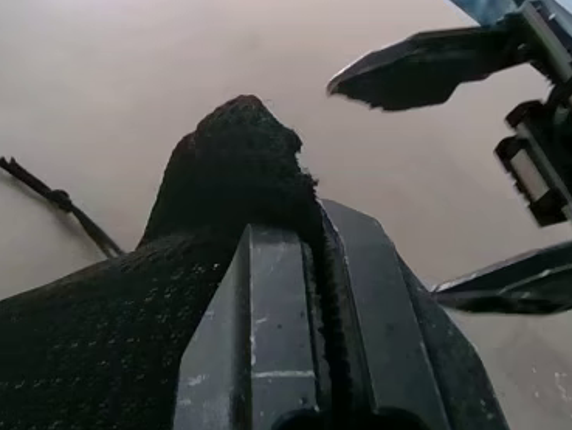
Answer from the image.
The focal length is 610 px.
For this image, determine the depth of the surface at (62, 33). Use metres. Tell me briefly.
Relative to the camera, the surface at (62, 33) sits at a depth of 0.270 metres.
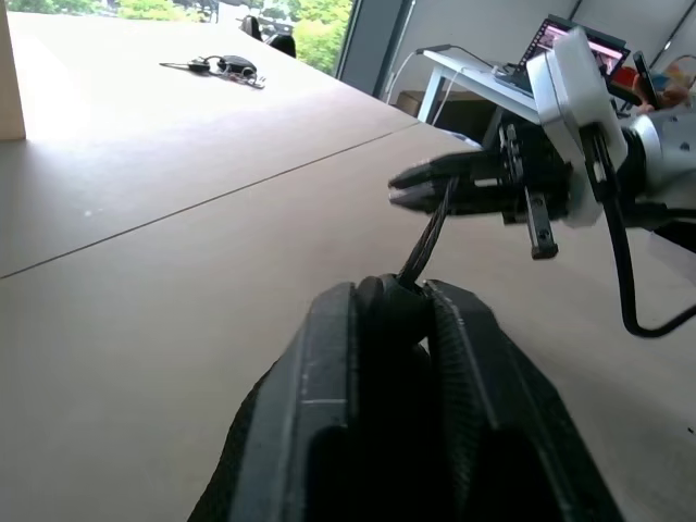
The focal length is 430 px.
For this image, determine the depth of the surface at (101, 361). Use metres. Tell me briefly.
Relative to the camera, the surface at (101, 361) sits at a depth of 0.172 metres.
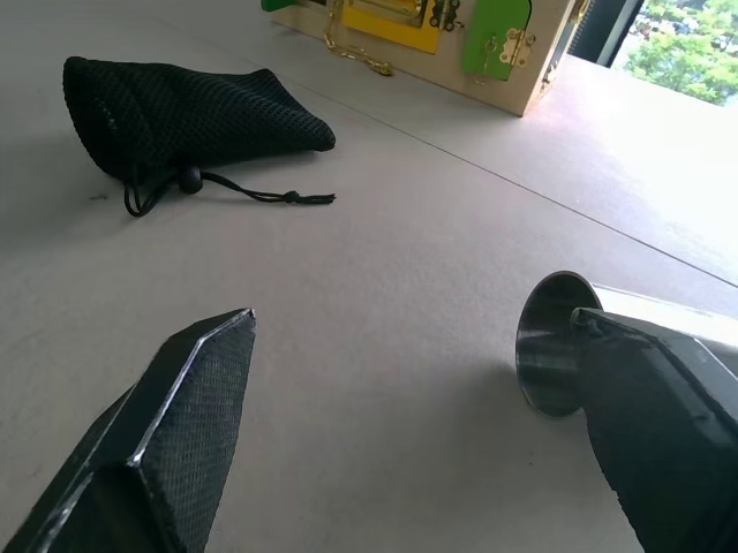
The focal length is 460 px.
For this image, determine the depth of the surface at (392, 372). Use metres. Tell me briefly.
Relative to the camera, the surface at (392, 372) sits at a depth of 0.193 metres.
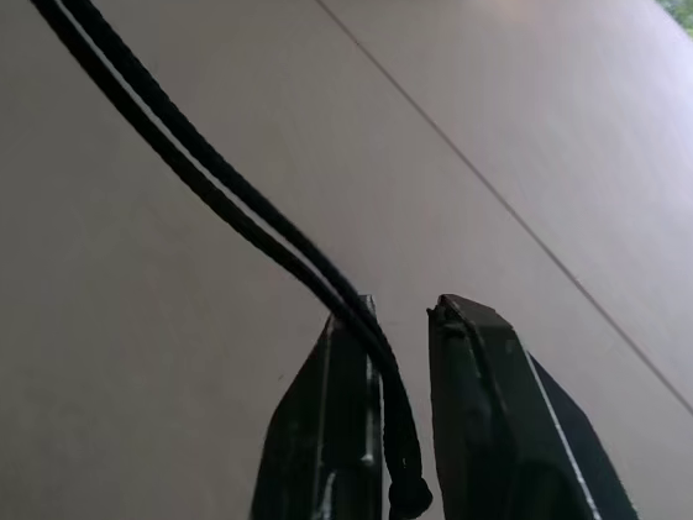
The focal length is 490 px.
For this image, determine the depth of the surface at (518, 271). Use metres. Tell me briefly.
Relative to the camera, the surface at (518, 271) sits at a depth of 0.204 metres.
